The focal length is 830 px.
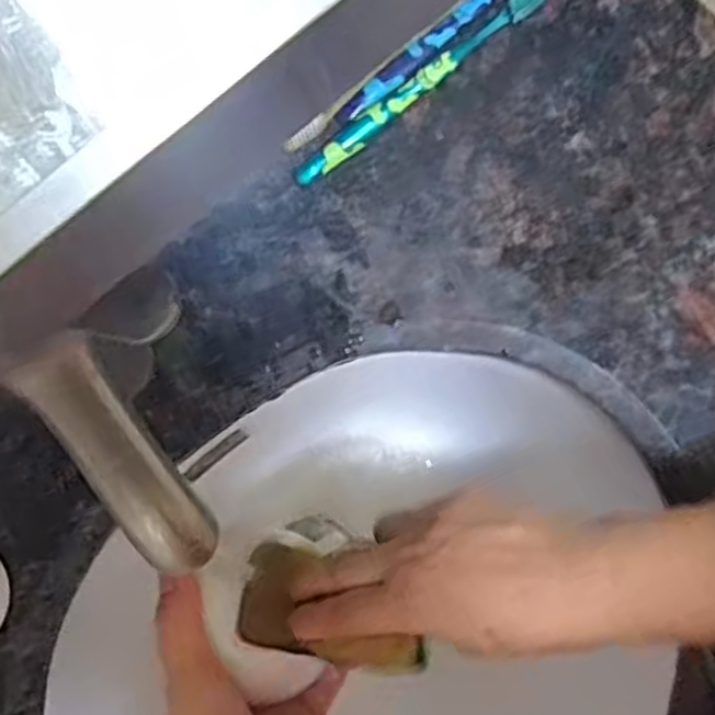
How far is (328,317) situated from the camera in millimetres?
455

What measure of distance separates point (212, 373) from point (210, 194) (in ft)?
0.335

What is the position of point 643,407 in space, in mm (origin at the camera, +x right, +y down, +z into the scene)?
(153, 26, 453)

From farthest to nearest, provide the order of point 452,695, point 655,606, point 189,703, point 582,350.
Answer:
point 452,695
point 582,350
point 189,703
point 655,606

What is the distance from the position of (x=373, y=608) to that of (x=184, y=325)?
0.181m

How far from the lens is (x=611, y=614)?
34.4 centimetres

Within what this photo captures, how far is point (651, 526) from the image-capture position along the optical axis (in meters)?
0.343

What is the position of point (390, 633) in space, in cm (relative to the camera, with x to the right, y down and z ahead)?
(1.4, 12.0, 36.6)

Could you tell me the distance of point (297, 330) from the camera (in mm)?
453

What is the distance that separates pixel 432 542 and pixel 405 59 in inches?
10.56

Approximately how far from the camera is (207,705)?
382 millimetres

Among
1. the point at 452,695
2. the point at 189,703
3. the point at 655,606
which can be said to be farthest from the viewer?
the point at 452,695

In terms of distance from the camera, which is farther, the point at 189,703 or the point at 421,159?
the point at 421,159

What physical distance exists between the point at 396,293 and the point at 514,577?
16.7 centimetres

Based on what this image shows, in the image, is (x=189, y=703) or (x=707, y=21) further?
(x=707, y=21)

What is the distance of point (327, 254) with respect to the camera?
0.459 meters

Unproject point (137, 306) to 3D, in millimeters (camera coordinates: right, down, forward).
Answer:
(-121, -28, 451)

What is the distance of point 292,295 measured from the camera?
0.456 metres

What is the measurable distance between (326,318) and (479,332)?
84mm

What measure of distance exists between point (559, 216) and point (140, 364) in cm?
24.3

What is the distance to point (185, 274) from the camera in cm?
45.5

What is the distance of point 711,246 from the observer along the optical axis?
1.525 feet
